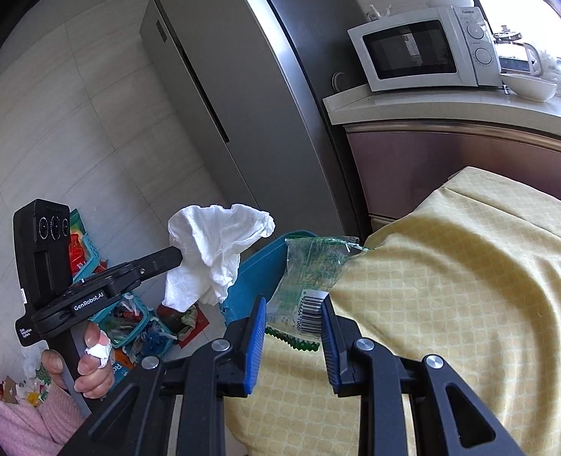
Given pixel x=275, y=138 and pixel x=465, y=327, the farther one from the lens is pixel x=275, y=138.
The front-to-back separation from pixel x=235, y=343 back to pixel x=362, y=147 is 53.9 centimetres.
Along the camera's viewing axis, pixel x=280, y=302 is 13.3 centimetres out.
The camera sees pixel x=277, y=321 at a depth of 12.2 centimetres.
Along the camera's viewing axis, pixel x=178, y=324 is 131.9 centimetres out.
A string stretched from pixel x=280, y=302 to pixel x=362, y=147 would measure 60.8 centimetres.
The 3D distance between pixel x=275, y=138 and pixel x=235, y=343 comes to 73.3 centimetres.
